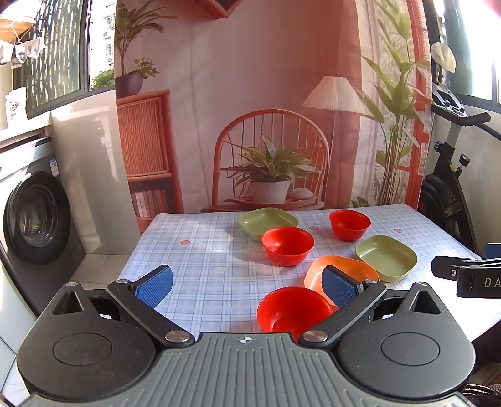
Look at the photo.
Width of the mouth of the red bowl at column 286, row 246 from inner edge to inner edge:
10.4 centimetres
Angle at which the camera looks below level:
24°
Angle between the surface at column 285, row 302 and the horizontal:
66°
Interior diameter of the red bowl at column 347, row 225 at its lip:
10.6 centimetres
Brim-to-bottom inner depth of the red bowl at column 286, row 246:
4.2 centimetres
